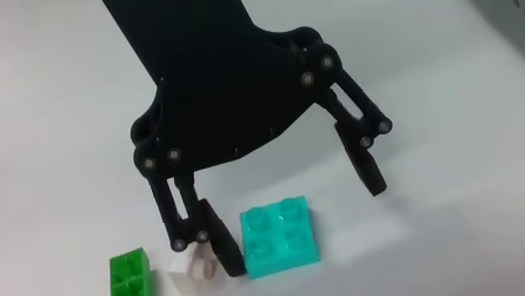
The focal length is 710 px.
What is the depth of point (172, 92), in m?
0.25
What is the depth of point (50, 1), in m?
0.58
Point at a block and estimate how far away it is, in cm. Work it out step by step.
Pixel: (276, 230)
Edges: (244, 245), (311, 228)
Apparent size = sqrt((311 - 244)^2 + (245 - 228)^2) = 69 px
Real size: about 3.1 cm
Depth = focal length * real size / apparent size = 710 * 3.1 / 69 = 31.9 cm
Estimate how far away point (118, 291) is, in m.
0.31
